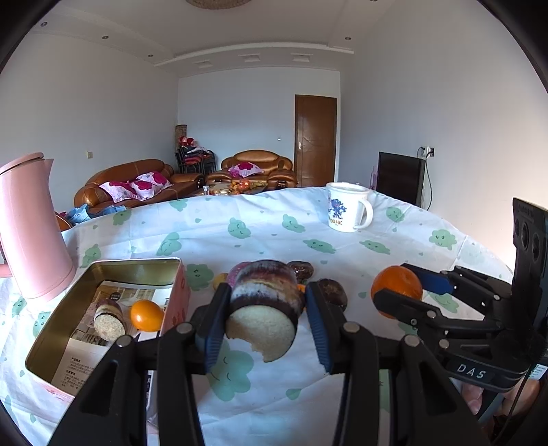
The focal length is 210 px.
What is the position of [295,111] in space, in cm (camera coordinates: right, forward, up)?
(55.8, 379.2, 255.7)

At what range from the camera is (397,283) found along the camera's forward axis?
13.6 cm

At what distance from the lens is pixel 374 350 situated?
0.06m

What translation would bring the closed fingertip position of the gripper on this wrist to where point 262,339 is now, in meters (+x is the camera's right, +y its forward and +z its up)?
(-0.002, -0.040, -0.015)

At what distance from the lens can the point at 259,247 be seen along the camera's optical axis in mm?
372

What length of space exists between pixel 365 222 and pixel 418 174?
124.2 centimetres

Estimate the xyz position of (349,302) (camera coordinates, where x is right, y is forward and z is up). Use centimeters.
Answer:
(10.1, 23.8, -8.4)

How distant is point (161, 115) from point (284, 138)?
2.62 m

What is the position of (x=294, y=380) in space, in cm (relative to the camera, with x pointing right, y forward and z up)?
(2.3, 14.7, -12.4)

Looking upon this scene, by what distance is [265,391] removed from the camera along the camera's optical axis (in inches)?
5.40

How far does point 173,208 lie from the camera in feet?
1.35

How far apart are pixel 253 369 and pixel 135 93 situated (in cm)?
404.5

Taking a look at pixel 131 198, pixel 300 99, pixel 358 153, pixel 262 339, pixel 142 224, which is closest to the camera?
pixel 262 339

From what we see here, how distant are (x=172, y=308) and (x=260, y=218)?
12.50 inches

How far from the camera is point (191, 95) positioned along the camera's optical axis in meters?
3.71

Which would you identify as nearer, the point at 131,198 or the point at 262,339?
the point at 262,339

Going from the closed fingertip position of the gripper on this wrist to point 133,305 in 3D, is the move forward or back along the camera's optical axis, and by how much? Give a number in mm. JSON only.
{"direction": "forward", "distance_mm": 48}

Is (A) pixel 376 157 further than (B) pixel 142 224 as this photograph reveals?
Yes

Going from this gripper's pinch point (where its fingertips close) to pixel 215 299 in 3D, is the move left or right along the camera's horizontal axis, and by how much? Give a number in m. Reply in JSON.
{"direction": "left", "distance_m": 0.026}

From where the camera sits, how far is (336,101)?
3627mm

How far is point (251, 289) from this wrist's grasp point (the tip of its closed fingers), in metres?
0.03

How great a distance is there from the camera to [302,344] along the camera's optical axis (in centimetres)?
18.4

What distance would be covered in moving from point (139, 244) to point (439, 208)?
1.74 metres

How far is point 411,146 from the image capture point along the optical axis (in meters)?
1.53

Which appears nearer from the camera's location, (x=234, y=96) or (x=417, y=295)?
(x=417, y=295)

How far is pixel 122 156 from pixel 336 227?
133.15 inches

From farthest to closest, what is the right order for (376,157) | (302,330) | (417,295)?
(376,157) → (302,330) → (417,295)
